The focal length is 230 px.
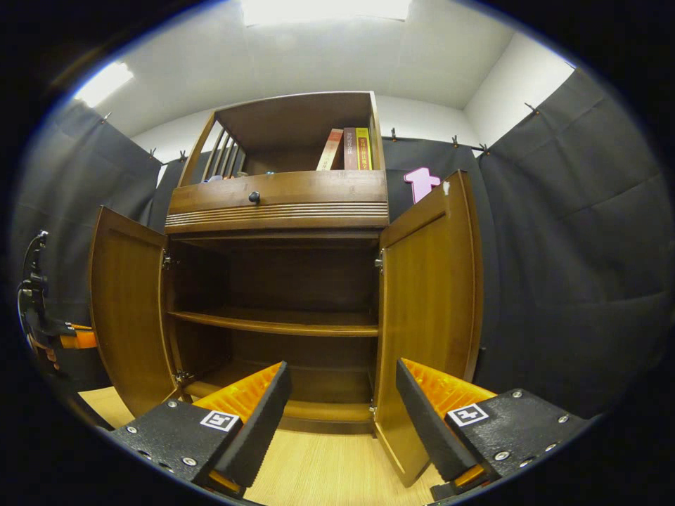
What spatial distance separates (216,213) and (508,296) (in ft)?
3.86

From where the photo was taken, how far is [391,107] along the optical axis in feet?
5.87

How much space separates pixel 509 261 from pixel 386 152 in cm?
89.0

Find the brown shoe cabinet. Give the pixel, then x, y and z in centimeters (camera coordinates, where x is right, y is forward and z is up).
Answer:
(280,204), at (-12.3, 46.2, 11.9)

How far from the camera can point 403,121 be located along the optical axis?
1.72m

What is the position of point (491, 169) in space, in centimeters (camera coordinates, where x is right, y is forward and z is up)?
(86.4, 96.9, 53.8)

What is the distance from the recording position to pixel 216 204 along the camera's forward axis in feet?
1.51

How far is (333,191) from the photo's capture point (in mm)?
470

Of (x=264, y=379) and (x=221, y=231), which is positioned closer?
(x=264, y=379)

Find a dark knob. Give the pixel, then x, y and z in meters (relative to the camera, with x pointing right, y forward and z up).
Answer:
(253, 197), at (-0.178, 0.443, 0.134)

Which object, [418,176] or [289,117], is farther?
[418,176]

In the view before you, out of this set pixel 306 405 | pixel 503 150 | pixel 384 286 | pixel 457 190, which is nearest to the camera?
pixel 457 190

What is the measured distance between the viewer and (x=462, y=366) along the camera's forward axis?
0.482 ft

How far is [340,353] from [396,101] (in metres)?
2.57

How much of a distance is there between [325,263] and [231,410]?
0.78 m

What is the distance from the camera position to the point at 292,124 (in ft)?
2.50

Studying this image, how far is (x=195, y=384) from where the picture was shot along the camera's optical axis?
466mm

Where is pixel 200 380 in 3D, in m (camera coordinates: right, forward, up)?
(-0.438, 0.506, -0.458)

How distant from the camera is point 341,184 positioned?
47.3 cm
